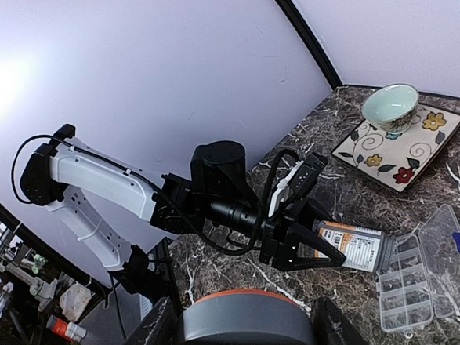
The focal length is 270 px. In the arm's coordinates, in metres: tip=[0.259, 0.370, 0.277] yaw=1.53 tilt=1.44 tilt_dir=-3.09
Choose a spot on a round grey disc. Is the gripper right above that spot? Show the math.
Round grey disc: at (247, 325)
Spot straight below the gripper: (244, 311)
Error right in the image ≈ 0.012 m
Error up in the image ≈ -0.014 m
Image right, in the arm's axes = (cos(yaw), sin(yaw)) = (cos(1.53), sin(1.53)) = (0.041, 0.999)
Image up, in the arm's axes = (-sin(yaw), cos(yaw)) = (-0.999, 0.041)
Move = error right × image right + error up × image up = 0.012 × (0.041, 0.999) + (-0.014) × (-0.999, 0.041) = (0.014, 0.011) m
Goal = tip + move = (0.259, 0.370) + (0.014, 0.011) = (0.273, 0.381) m
Length of the move = √(0.014² + 0.011²) = 0.018 m
Lined up (within 0.02 m)? 0.018 < 0.02, so yes
